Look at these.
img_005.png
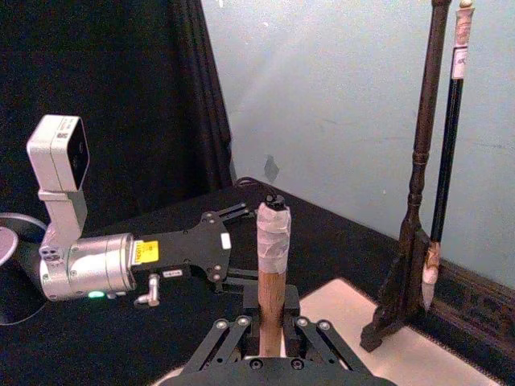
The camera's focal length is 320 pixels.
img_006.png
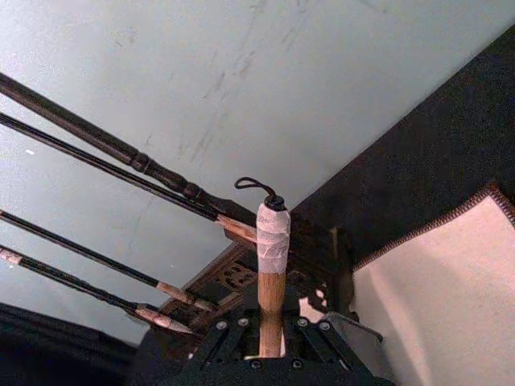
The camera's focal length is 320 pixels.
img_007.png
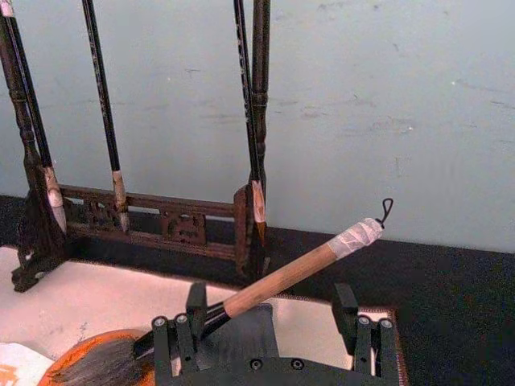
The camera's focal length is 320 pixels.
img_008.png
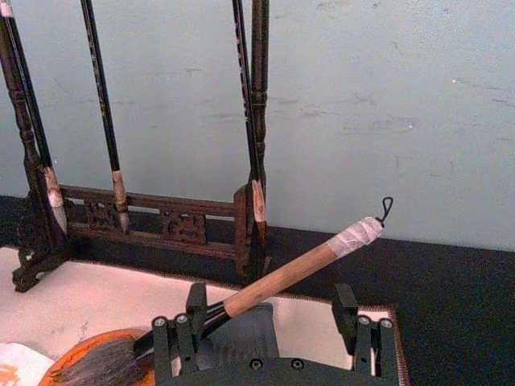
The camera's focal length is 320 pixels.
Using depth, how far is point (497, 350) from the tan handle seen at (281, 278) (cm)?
That's roughly 21.4 cm.

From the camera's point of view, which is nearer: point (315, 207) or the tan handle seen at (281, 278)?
The tan handle seen at (281, 278) is the nearer one.

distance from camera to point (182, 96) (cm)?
It's roughly 43.6 cm from the lens.

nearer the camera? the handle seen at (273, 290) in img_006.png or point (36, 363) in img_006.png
the handle seen at (273, 290) in img_006.png

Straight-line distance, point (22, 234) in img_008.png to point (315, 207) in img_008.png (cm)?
About 35.4 cm.

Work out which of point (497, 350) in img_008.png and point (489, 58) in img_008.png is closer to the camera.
Closer: point (497, 350) in img_008.png

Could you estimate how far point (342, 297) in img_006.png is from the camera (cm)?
About 25.6 cm from the camera.

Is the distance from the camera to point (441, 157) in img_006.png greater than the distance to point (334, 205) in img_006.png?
no

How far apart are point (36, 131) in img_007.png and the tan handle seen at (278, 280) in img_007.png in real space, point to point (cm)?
Somewhere around 27.6 cm.

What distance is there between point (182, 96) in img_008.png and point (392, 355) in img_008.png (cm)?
The distance is about 40.2 cm.

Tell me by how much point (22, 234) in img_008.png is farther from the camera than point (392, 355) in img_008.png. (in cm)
Just about 21.7 cm.

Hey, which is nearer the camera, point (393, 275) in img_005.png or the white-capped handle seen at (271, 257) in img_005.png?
Going with the white-capped handle seen at (271, 257) in img_005.png.

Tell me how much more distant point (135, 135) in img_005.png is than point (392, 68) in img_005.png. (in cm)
About 37.7 cm.

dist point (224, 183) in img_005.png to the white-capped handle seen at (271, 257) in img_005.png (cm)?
Approximately 84.2 cm.

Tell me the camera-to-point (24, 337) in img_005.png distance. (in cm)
41.1 cm from the camera.

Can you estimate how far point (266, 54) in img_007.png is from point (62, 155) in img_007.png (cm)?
They're about 44.3 cm apart.

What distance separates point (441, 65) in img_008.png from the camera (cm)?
34.9 cm, roughly.

